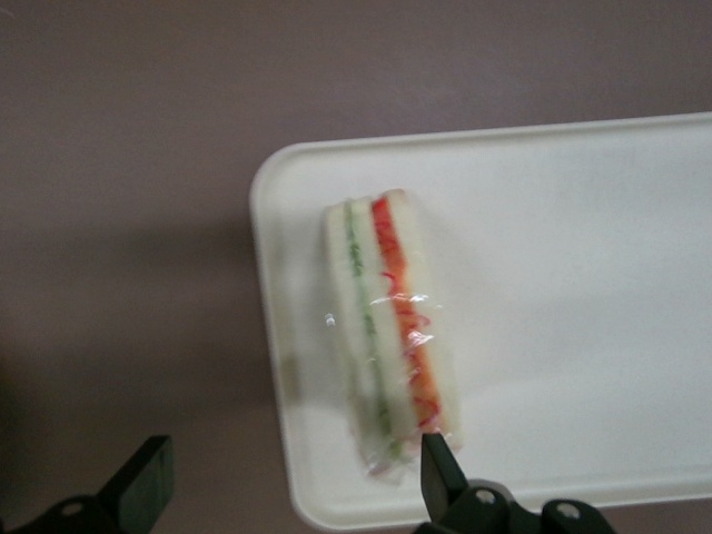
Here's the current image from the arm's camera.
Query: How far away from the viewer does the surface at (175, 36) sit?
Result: 0.245 m
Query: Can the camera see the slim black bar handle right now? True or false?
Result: false
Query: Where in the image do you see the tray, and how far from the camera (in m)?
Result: (580, 277), 0.283 m
